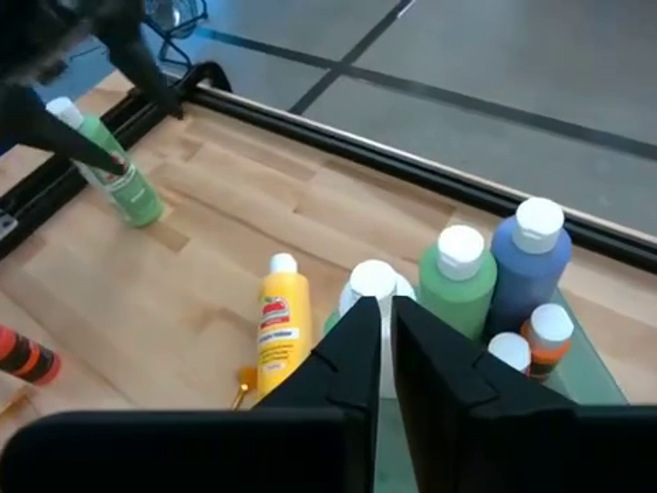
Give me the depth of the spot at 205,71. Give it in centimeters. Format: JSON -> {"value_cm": 67.3}
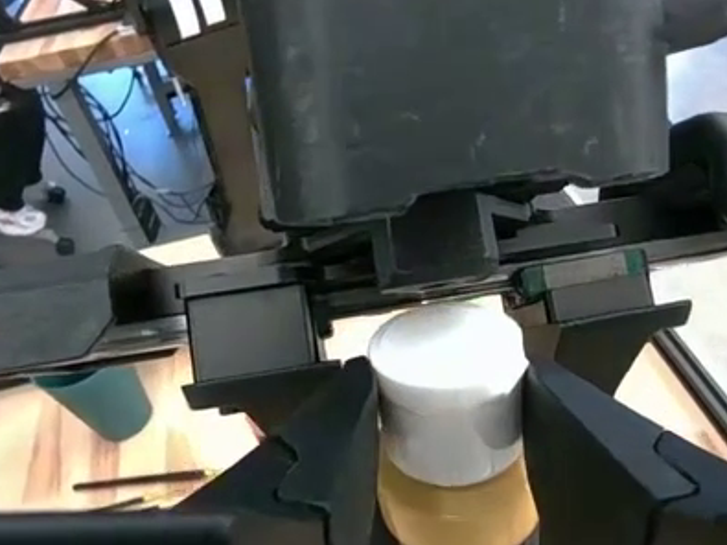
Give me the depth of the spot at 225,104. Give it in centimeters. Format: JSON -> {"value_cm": 45.5}
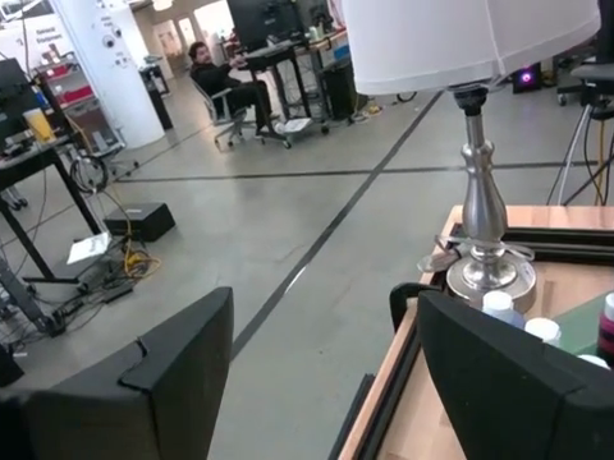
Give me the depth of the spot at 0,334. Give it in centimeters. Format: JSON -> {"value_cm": 246.2}
